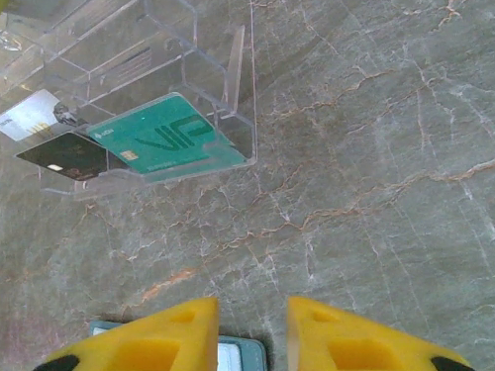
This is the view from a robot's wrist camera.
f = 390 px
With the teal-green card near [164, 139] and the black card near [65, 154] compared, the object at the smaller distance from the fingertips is the teal-green card.
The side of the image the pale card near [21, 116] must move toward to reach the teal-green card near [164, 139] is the right.
